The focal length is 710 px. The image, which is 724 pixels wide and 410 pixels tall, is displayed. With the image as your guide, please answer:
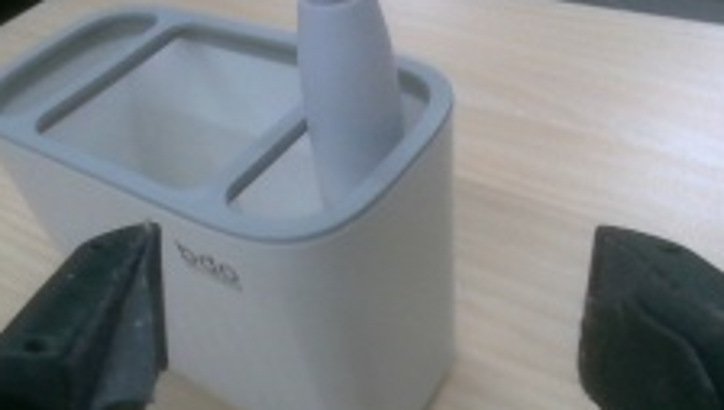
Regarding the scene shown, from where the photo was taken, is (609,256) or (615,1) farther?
(615,1)

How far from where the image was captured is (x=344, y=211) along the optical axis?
0.156 meters

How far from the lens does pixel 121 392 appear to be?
3.04 inches

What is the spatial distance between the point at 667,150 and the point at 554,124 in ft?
0.172

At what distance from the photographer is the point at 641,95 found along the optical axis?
36.3cm

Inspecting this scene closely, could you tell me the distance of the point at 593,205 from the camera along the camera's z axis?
1.016 feet

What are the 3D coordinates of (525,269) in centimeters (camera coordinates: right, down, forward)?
(6.5, 2.6, 28.7)

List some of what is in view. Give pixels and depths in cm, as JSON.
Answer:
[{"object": "handle", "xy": [337, 30], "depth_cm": 15.2}, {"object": "holder", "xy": [305, 288], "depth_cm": 16.5}]

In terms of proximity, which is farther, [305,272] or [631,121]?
[631,121]

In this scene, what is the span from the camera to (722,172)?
0.316m

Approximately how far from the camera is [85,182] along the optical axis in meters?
0.183

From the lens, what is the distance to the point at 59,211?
0.216m

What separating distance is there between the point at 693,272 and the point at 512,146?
0.874 feet

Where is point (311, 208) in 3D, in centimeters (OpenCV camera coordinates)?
(-1.4, 0.1, 19.0)

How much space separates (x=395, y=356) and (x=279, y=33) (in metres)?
0.105

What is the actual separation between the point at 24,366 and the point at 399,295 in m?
0.134

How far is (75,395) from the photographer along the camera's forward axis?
0.065 meters

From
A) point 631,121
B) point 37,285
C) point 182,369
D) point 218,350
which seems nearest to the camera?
point 218,350
